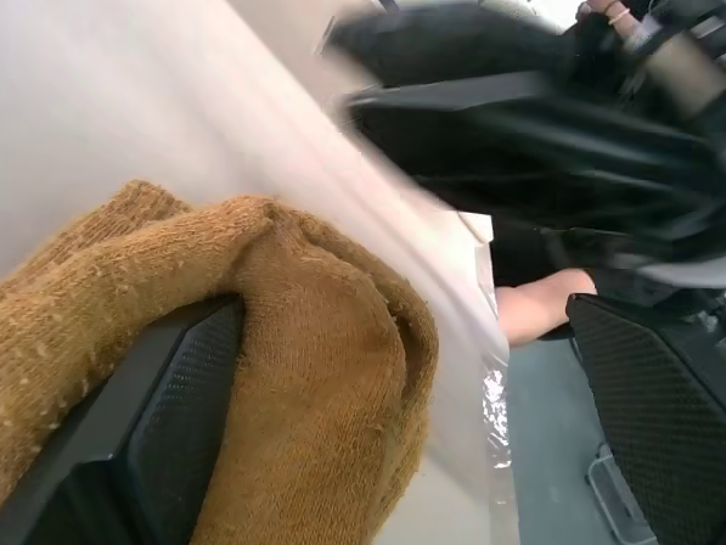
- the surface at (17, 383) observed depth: 6.2 cm
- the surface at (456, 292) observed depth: 24.9 cm
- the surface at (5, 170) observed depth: 9.5 cm
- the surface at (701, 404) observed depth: 6.1 cm
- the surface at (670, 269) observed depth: 11.5 cm
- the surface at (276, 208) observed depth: 9.3 cm
